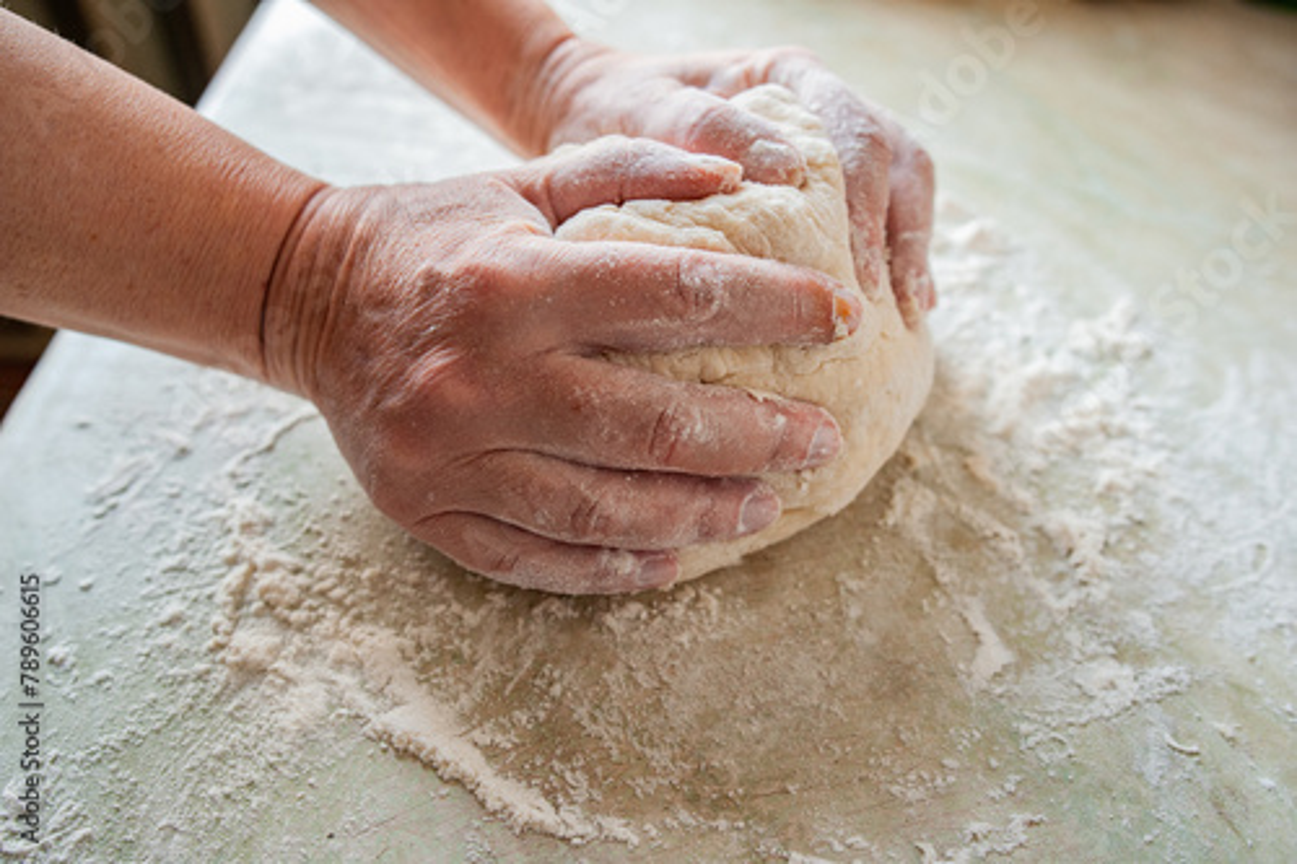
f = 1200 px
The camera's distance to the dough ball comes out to 14.5 in.
